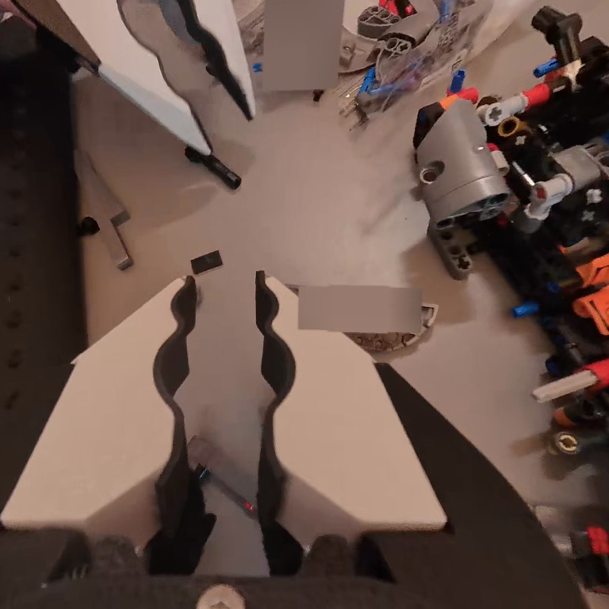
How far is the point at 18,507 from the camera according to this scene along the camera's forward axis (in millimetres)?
56

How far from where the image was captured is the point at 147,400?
3.09 inches

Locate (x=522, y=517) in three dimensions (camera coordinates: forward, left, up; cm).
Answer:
(7.0, -3.1, -3.2)

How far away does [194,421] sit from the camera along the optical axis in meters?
0.182

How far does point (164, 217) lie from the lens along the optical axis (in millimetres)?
233

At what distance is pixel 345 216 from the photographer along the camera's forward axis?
0.725 ft

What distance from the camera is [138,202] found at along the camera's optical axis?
239 mm

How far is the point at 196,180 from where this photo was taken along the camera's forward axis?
24.1cm

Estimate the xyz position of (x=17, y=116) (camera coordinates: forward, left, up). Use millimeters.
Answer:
(254, 194, 126)

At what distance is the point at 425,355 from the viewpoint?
18.8cm

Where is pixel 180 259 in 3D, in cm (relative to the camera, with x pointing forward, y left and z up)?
(22.0, 7.0, 2.4)

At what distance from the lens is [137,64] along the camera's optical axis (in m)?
0.187
